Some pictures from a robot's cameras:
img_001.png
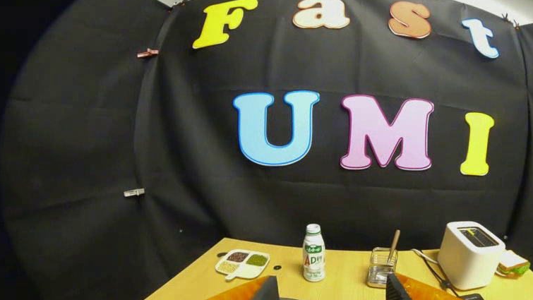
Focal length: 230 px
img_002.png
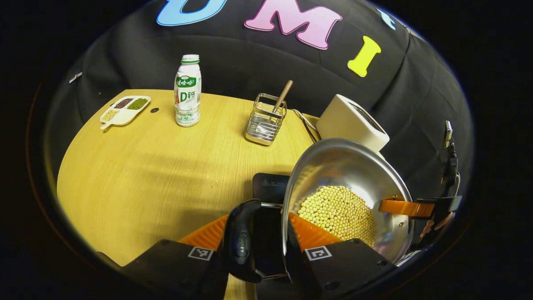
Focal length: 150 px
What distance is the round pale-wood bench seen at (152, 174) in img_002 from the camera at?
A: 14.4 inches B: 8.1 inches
B
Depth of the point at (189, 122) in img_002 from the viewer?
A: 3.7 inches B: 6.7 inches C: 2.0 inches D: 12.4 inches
D
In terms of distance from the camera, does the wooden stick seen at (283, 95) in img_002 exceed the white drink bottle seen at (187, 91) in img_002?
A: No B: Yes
B
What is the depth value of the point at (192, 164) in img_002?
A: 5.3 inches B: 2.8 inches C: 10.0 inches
C
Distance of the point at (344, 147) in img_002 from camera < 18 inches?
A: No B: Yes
B
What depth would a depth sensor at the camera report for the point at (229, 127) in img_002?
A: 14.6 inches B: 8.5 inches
A
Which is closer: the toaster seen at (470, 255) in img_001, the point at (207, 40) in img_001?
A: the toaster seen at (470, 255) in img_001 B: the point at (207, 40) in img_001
A
